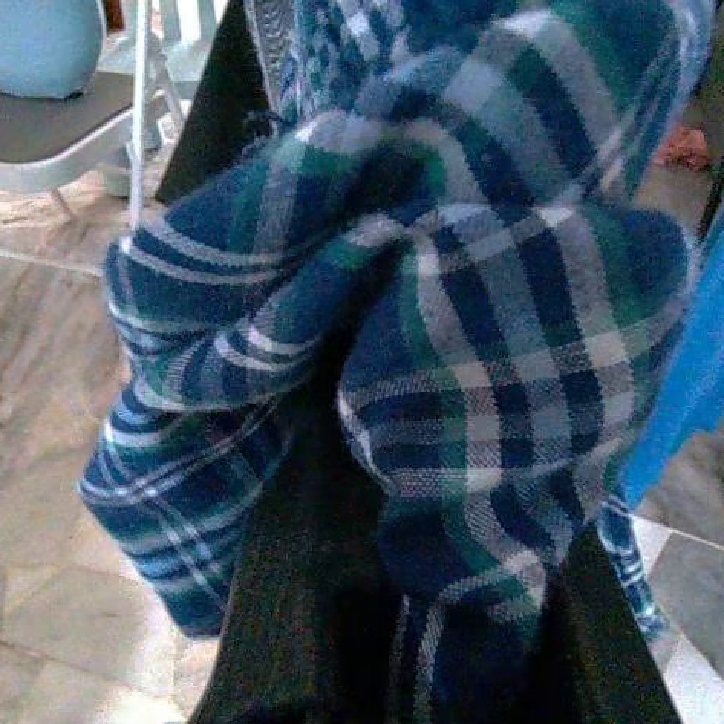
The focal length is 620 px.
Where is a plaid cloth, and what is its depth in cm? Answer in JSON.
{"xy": [440, 213], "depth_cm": 5.6}
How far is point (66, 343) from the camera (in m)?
1.15
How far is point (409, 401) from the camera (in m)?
0.06
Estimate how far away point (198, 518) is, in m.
0.08
